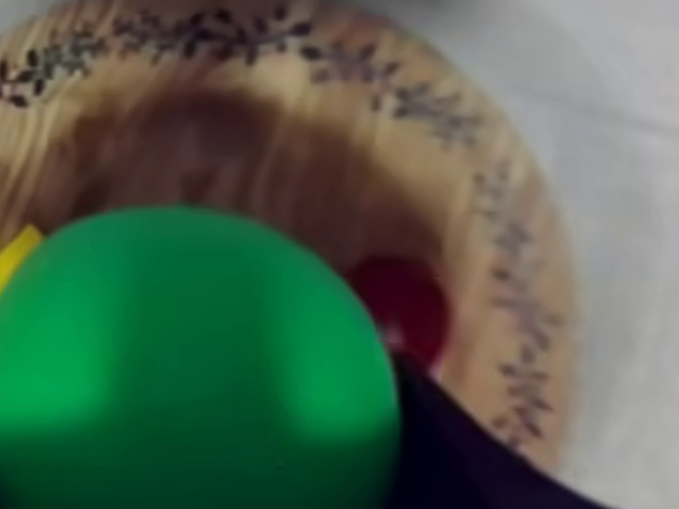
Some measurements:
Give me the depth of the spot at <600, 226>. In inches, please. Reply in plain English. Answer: Looking through the camera, the spot at <600, 226> is about 12.7 in away.
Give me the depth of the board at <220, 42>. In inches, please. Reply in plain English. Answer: Looking through the camera, the board at <220, 42> is about 11.8 in away.
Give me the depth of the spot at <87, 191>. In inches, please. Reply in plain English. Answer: Looking through the camera, the spot at <87, 191> is about 12.3 in away.
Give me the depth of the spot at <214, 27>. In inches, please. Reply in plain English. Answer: Looking through the camera, the spot at <214, 27> is about 11.8 in away.
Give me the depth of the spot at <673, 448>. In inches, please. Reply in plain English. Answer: Looking through the camera, the spot at <673, 448> is about 13.2 in away.
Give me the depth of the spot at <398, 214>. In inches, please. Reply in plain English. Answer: Looking through the camera, the spot at <398, 214> is about 12.3 in away.
